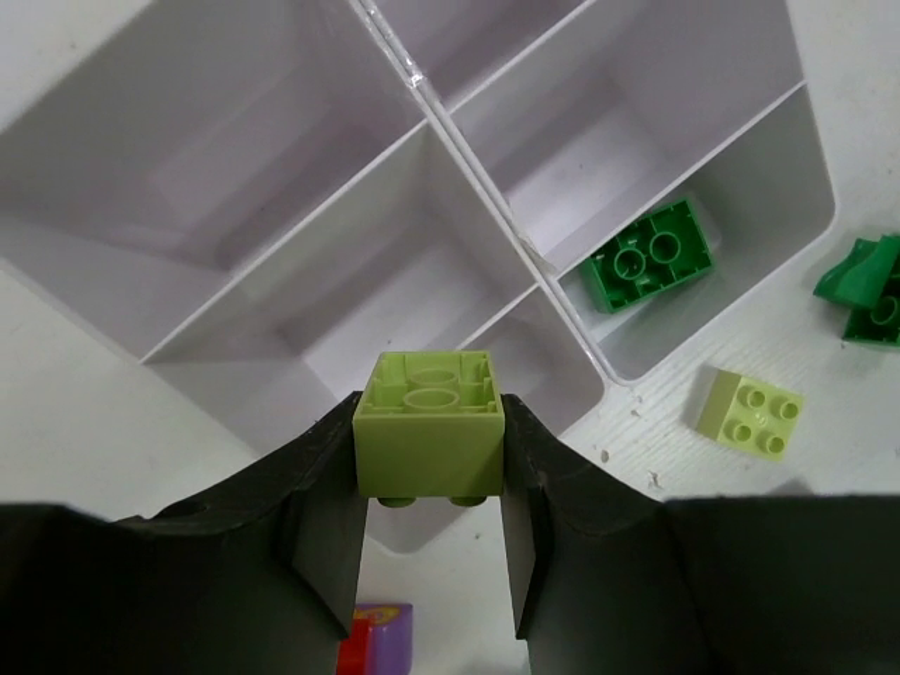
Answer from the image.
In the real world, how wide is the green lego at (429,411)?
Options: 94 mm | 31 mm | 54 mm
31 mm
How long would a straight line from the green lego at (429,411) to the white tray at (270,193) be?
Options: 716 mm | 150 mm | 328 mm
150 mm
For this photo, is the green lego at (429,411) or the green brick at (661,252) closer to the camera?
Options: the green lego | the green brick
the green lego
In this picture, how far from the camera is the white tray?
Options: 357 mm | 144 mm | 227 mm
227 mm
